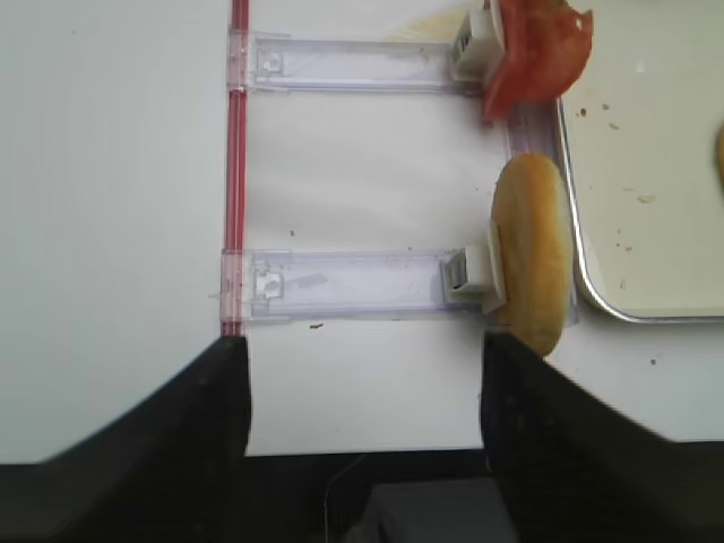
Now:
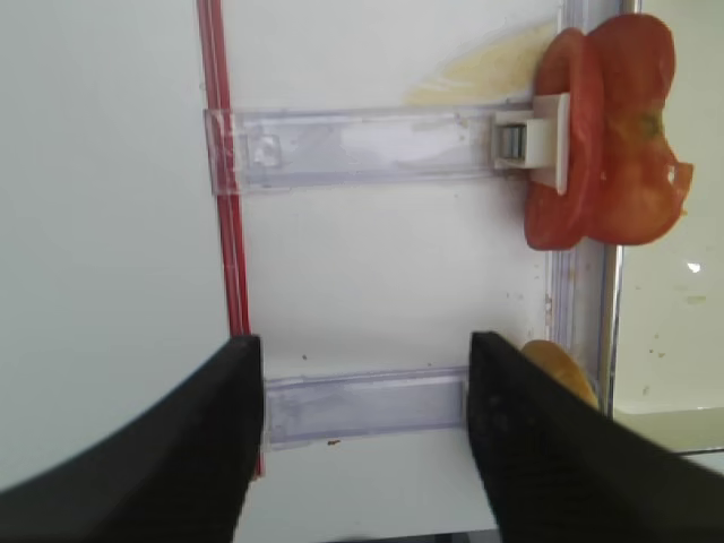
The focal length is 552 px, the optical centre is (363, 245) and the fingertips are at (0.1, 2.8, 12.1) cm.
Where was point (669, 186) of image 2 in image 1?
[579, 30]
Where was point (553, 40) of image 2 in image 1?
out of view
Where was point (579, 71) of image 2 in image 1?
out of view
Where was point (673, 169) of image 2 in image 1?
[579, 19]
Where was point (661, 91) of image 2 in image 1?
out of view
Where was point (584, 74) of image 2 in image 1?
out of view
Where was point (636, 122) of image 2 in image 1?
[548, 2]
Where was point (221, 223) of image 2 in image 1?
[229, 114]
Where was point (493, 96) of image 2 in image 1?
[448, 40]
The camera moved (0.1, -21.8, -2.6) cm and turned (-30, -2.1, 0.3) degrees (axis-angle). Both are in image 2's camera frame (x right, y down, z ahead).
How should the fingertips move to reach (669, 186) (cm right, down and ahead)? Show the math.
Match in image 1: (579, 30)
Lens distortion: small
With the camera's turn undone = (579, 30) rotated by (30, 2.1, -0.3) degrees = (715, -458)
Shift in y = -458 - 186 = -644 px
Pixels from centre = -458 - 245 = -703 px
Depth = (focal length · move down - pixels from centre · move ahead) / shift = (552 · (-21.8) - (-703) · (-2.6)) / (-644) = (-12033.6 - 1827.8) / (-644) = -13861.4 / (-644) = 21.5 cm
Right of the camera ≈ 11.8 cm
Down from the camera ≈ -2.3 cm
Offset = (right, down, depth) - fingertips = (11.8, -2.3, 21.5) - (0.1, 2.8, 12.1) = (11.7, -5.1, 9.4) cm
If I closed now, would that point be between the fingertips? no
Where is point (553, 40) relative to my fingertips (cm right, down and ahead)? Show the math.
Match in image 1: out of view, so can't triangulate
Estimated depth ≈ 24.7 cm
Right of the camera = (x - centre x) · depth / focal length = (553 - 363) · 24.7 / 552 = 8.5 cm
Down from the camera = (y - centre y) · depth / focal length = (40 - 245) · 24.7 / 552 = -9.2 cm
Offset = (right, down, depth) - fingertips = (8.5, -9.2, 24.7) - (0.1, 2.8, 12.1) = (8.4, -12.0, 12.6) cm
If I closed now, would that point be between the fingertips? no
